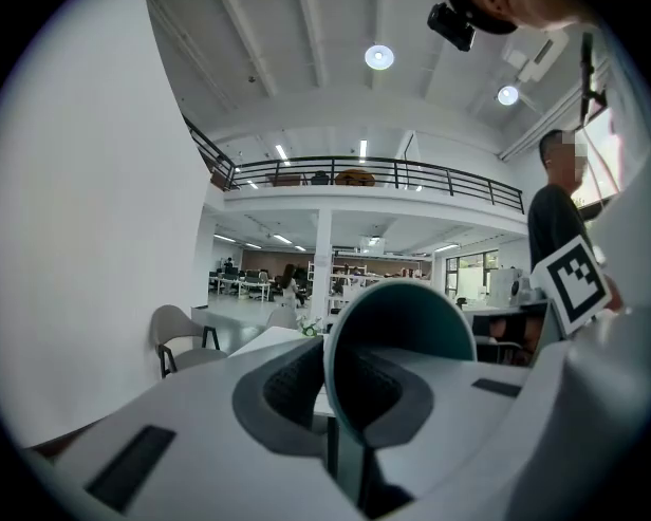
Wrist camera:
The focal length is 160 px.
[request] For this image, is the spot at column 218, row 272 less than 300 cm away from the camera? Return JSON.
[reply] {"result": false}
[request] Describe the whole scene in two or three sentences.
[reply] A wide-angle view shows a bright, white-walled indoor space with an upper level edged by a dark railing and a work area with desks below it. In the foreground, a gripper with dark-lined fingers is at a teal, open-ended round object. A person in a dark top stands on the right near a black-and-white square marker, and an empty chair stands on the left.
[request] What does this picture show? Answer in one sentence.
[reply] It shows a gripper's view of a teal, cup-like object in a large white office-like room with people and desks in the background.
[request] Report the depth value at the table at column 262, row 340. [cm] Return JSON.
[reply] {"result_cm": 88}
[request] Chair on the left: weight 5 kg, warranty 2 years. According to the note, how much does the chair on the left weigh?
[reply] The chair on the left weighs 5 kg.
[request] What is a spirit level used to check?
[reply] A spirit level is used to check whether a surface is perfectly horizontal or vertical.
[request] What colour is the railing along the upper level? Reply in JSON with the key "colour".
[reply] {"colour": "black"}
